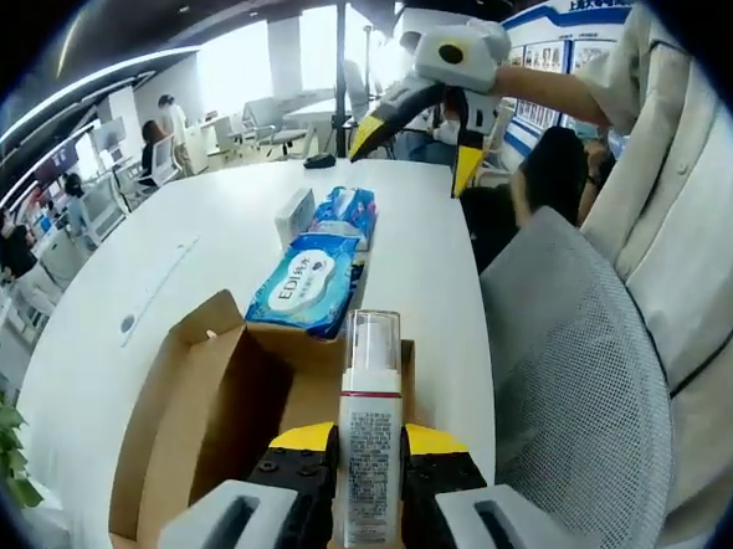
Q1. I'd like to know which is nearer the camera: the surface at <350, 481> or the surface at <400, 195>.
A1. surface at <350, 481>

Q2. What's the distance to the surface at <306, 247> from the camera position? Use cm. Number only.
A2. 38.0

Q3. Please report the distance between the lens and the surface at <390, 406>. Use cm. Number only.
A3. 10.0

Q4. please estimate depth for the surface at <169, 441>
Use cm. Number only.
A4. 16.5

